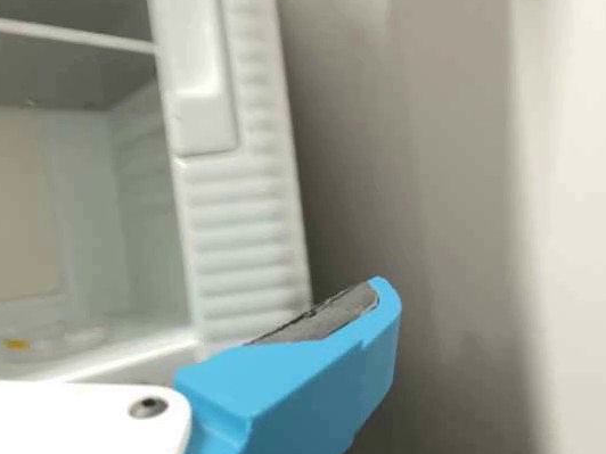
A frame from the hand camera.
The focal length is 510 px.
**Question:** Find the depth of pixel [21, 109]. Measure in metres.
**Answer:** I'd say 0.642 m.

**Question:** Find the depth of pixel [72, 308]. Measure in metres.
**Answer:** I'd say 0.670 m.

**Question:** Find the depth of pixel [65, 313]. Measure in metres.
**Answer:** I'd say 0.663 m.

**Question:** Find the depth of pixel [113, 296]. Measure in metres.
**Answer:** I'd say 0.698 m.

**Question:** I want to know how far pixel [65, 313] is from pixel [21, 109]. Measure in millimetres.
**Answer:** roughly 260 mm

